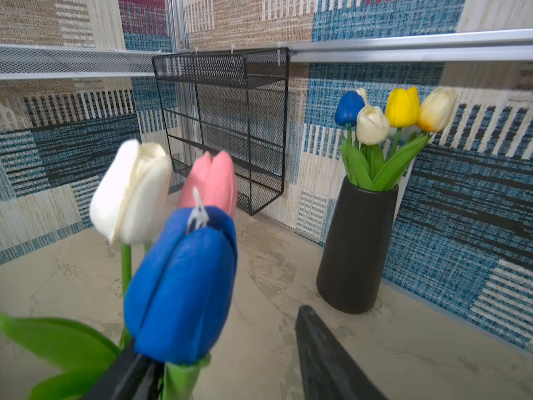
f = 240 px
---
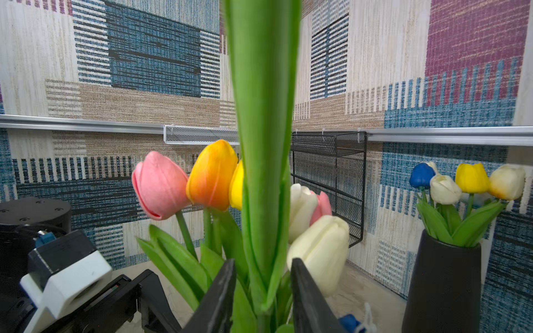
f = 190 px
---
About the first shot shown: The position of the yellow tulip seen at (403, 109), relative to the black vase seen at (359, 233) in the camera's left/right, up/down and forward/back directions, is 0.5 inches right, 5.8 inches up and 2.8 inches back.
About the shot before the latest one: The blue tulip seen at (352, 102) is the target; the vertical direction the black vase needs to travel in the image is up.
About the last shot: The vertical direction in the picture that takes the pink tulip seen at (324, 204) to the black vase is down.
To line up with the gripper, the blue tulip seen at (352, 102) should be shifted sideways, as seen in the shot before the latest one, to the left.
